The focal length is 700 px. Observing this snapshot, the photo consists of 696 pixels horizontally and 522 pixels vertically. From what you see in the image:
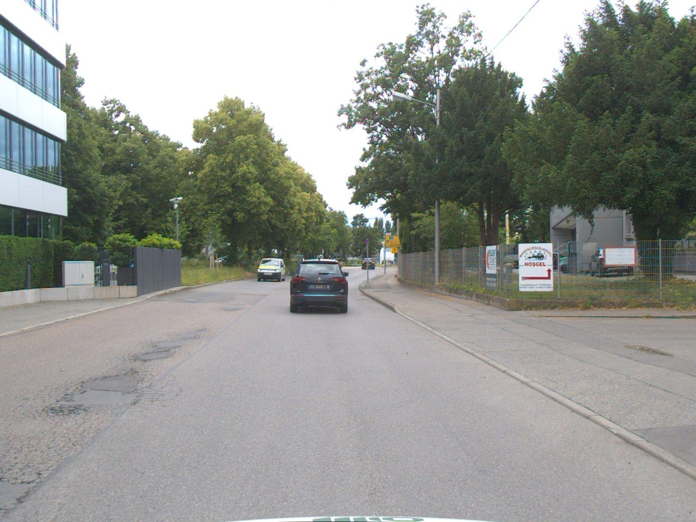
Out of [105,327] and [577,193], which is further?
[577,193]

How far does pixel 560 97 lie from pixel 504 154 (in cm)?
238

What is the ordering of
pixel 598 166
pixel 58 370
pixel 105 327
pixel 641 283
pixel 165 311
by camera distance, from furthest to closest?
pixel 165 311, pixel 641 283, pixel 598 166, pixel 105 327, pixel 58 370

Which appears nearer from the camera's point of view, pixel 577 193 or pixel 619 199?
pixel 577 193

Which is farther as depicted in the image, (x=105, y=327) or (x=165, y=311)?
(x=165, y=311)

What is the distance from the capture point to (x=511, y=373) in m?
9.96

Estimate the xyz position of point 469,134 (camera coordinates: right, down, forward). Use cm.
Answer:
(505, -503, 2941)

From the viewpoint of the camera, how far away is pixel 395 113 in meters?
39.9

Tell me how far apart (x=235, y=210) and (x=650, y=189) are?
4455cm

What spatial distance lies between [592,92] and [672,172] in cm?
305

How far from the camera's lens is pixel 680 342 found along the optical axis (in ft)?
41.7

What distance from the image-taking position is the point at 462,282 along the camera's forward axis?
26.4m

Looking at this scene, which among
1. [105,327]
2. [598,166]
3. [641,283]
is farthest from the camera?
[641,283]

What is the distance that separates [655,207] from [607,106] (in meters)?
3.06

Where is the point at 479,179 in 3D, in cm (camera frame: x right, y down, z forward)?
(520, -309, 2799)

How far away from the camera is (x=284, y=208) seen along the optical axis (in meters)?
63.3

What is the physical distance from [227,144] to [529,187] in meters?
45.4

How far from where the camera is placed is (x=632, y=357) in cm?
1117

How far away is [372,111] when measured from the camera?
40.5m

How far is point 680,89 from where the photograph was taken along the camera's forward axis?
20.9 meters

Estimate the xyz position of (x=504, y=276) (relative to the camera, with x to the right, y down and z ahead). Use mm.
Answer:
(4631, 449, 20885)

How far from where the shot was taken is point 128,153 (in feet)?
196

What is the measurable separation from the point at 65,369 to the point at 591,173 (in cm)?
1537
